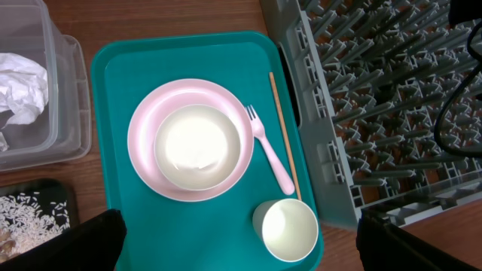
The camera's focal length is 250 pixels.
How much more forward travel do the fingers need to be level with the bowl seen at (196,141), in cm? 27cm more.
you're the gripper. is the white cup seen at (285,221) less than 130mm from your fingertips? no
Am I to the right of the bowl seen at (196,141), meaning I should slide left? yes
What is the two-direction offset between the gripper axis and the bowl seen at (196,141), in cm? It's 7cm left and 10cm down in the gripper's frame.
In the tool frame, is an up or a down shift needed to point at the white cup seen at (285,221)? The gripper should go down.
